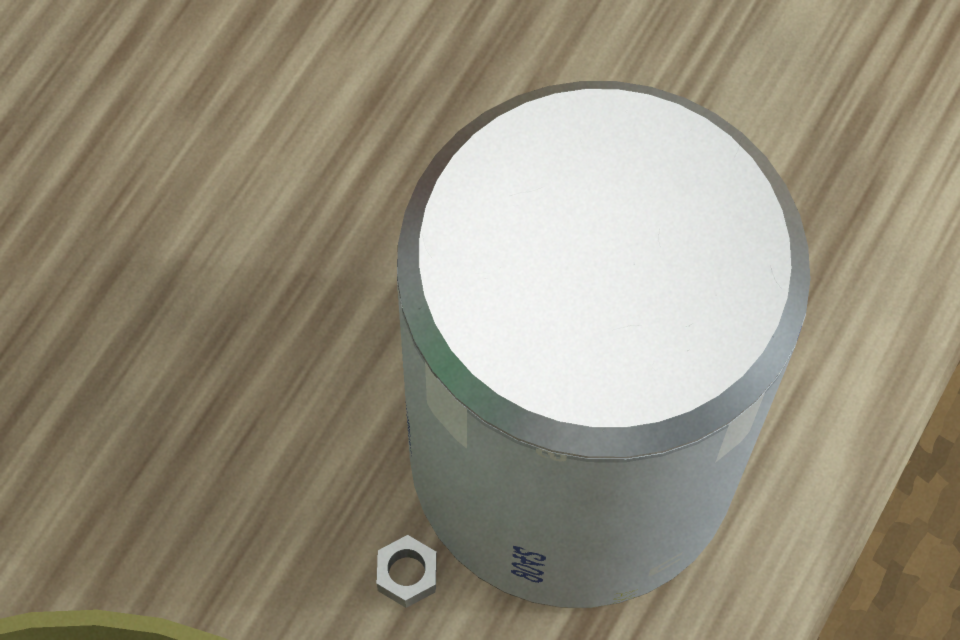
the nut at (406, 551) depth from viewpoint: 44.1 cm
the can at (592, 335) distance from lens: 34.8 cm
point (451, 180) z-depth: 36.0 cm
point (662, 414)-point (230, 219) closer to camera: Point (662, 414)
